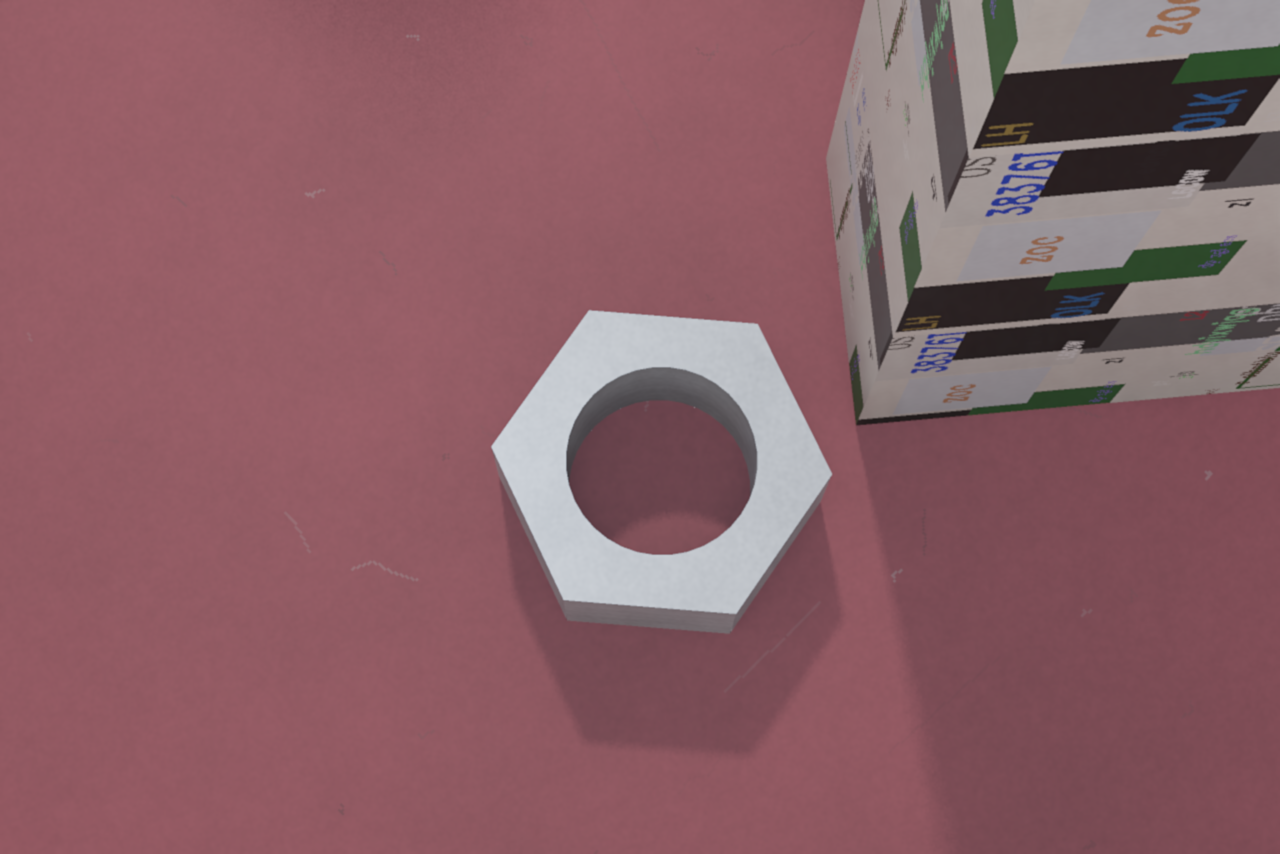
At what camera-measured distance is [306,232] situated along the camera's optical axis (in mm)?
369

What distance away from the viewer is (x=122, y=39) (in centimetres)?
37.5

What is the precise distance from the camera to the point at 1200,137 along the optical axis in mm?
245

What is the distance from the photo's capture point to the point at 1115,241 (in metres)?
0.279

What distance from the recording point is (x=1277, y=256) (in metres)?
0.292

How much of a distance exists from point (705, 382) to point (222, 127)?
0.081 metres

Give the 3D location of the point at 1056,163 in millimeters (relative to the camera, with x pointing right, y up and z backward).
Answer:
(39, 25, -249)

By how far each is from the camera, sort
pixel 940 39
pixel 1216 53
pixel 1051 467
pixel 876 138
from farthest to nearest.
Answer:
1. pixel 1051 467
2. pixel 876 138
3. pixel 940 39
4. pixel 1216 53

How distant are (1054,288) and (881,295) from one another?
3.0 cm

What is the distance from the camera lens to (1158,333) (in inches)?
12.77

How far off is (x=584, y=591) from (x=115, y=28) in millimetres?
110

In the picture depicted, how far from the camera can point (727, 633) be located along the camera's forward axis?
358 mm

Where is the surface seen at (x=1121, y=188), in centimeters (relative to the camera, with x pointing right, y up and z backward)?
(4.7, 2.3, -25.9)

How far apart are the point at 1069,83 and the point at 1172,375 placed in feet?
0.429

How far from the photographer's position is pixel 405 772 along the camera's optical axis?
0.354m

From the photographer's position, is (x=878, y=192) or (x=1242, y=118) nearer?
(x=1242, y=118)

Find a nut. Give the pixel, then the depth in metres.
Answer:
(696,378), 0.347 metres

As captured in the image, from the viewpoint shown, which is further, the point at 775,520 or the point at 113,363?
the point at 113,363
